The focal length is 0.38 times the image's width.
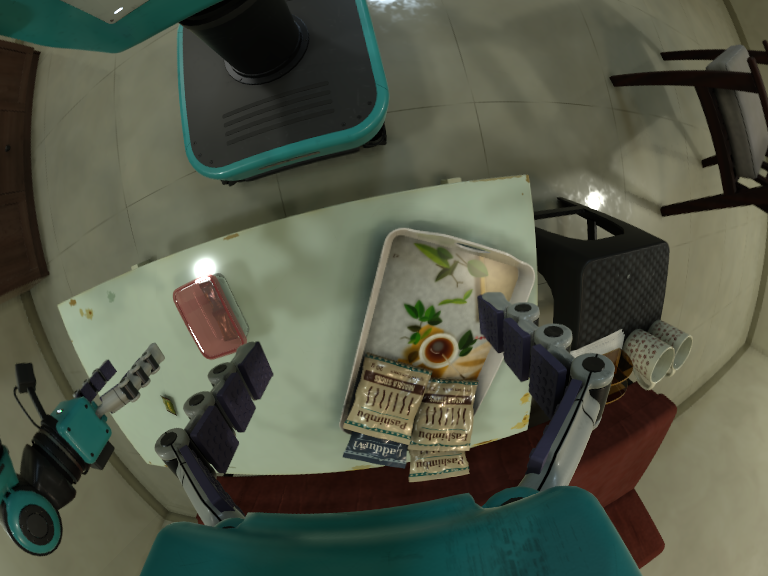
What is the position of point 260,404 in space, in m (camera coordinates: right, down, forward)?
(-0.234, 0.221, 0.485)

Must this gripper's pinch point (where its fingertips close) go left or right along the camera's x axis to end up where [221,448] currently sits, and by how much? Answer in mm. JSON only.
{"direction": "left", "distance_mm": 54}

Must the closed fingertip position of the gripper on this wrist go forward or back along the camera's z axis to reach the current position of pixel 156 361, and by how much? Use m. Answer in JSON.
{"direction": "forward", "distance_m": 0.103}

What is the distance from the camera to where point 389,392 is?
43.6 centimetres

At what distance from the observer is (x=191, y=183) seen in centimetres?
72.9

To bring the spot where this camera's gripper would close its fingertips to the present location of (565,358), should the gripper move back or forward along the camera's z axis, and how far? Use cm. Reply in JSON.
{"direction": "back", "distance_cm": 6.7}

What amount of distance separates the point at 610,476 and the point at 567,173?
1.13m

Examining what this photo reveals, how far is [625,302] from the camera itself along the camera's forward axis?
422 mm

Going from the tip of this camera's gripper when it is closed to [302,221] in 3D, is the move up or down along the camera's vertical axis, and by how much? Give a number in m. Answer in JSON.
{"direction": "up", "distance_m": 0.120}

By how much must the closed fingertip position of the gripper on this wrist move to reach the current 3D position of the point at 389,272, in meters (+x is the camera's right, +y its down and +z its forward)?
(0.015, -0.048, 0.269)

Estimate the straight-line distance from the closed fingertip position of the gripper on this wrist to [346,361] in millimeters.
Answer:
334

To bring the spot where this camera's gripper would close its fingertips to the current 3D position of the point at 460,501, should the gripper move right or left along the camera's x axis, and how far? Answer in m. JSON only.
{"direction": "right", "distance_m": 0.020}

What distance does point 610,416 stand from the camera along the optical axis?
2.570 feet

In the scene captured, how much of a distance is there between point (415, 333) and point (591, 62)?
1176mm

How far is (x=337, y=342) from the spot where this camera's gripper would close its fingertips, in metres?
0.32

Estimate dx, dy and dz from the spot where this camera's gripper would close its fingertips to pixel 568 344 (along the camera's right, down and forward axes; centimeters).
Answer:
(7.3, -0.6, -6.0)

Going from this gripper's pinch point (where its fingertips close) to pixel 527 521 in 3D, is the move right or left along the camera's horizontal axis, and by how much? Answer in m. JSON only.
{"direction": "right", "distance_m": 0.028}

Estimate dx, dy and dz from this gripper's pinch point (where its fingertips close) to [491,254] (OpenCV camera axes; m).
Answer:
(0.159, -0.073, 0.240)

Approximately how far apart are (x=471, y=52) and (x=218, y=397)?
1000 millimetres

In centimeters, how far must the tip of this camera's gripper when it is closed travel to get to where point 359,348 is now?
28.1
